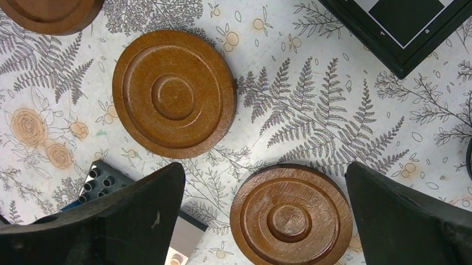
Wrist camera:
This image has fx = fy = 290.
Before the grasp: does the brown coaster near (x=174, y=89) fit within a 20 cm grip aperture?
yes
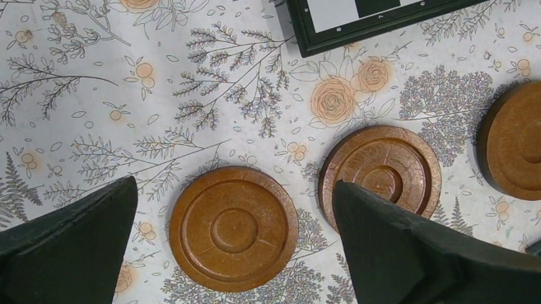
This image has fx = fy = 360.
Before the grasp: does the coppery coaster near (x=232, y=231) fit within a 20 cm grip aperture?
yes
